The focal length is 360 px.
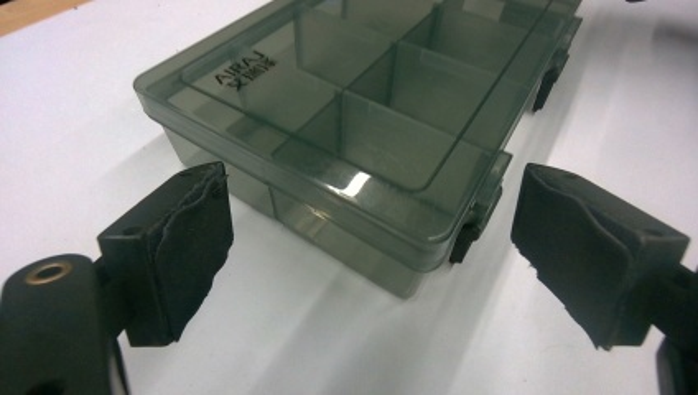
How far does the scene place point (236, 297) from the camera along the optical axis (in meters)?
0.136

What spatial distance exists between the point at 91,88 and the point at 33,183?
0.073 meters

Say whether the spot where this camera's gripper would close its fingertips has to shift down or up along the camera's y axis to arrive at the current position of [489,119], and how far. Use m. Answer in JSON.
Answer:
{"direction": "up", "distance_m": 0.024}

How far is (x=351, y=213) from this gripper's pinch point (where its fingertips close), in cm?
1.1

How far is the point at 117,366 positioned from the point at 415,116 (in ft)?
0.565

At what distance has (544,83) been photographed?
0.641 ft

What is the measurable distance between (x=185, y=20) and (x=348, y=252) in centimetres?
22.8

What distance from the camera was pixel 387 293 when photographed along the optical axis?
139mm

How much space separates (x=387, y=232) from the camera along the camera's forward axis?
107 mm

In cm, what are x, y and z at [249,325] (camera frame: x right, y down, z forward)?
(-3.6, 4.6, 13.0)

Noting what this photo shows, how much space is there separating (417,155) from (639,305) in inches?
3.67

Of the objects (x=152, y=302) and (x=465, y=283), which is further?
(x=465, y=283)

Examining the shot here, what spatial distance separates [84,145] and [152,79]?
74 millimetres

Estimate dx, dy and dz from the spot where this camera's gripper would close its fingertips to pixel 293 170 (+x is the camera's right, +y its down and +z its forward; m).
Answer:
(-0.023, -0.004, 0.009)

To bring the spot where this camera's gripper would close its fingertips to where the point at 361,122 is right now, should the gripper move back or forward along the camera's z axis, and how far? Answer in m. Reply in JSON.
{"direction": "forward", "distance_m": 0.044}

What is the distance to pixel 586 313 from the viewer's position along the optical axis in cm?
7.3

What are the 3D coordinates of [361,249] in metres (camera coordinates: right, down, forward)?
(0.004, 0.019, 0.130)

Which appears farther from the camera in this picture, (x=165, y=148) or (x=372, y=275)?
(x=165, y=148)

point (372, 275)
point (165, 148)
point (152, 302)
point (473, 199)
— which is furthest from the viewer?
point (165, 148)

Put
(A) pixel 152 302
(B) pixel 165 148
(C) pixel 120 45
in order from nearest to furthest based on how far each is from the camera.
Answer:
1. (A) pixel 152 302
2. (B) pixel 165 148
3. (C) pixel 120 45

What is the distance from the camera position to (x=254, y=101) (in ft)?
0.457

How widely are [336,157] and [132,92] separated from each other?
0.134m

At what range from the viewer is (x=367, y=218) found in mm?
108

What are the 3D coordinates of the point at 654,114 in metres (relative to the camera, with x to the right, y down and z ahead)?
(0.184, -0.050, 0.214)

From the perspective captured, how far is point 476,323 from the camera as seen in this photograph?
0.437 ft

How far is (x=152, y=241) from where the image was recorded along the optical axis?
66 mm
